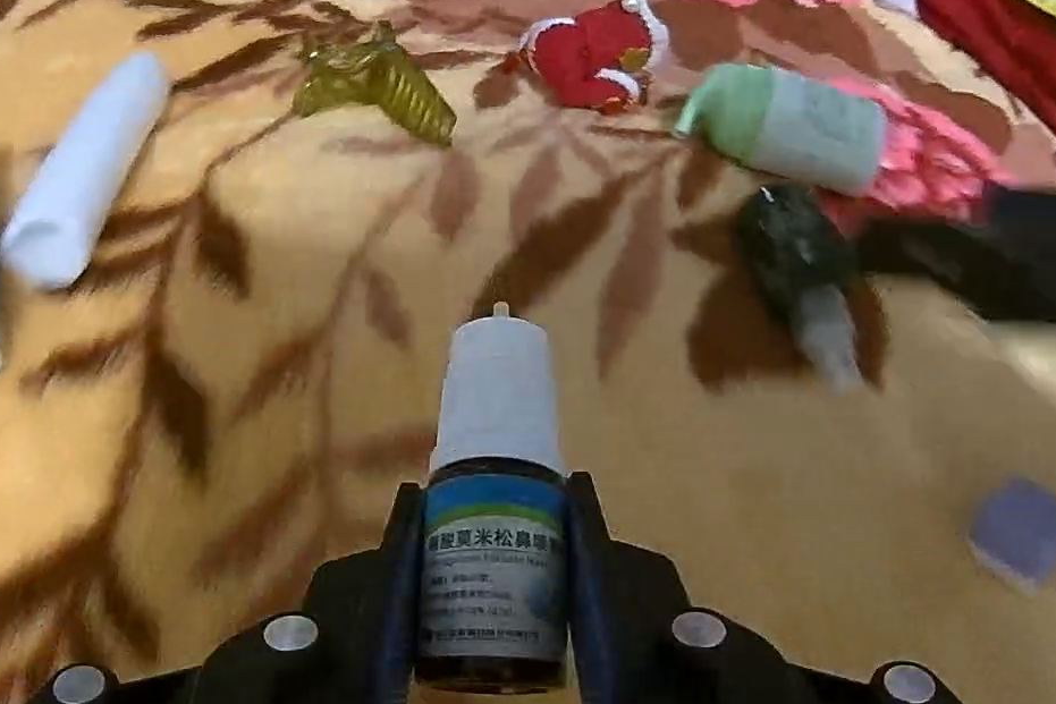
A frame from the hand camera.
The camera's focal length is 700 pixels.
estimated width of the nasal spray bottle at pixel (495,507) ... 2.2 cm
